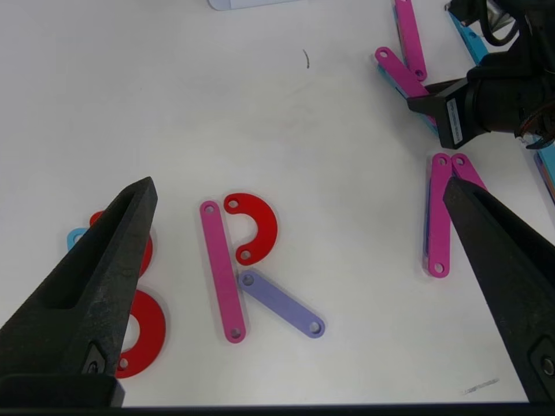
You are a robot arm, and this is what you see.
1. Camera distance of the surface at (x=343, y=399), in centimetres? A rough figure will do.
Somewhere near 31 cm.
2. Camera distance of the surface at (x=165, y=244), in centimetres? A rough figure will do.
Somewhere near 34 cm.
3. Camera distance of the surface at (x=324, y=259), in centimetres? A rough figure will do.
Somewhere near 35 cm.
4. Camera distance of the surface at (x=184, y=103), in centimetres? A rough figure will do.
Somewhere near 39 cm.
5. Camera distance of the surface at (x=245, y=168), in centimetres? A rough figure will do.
Somewhere near 37 cm.
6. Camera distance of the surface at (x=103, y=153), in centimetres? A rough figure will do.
Somewhere near 36 cm.
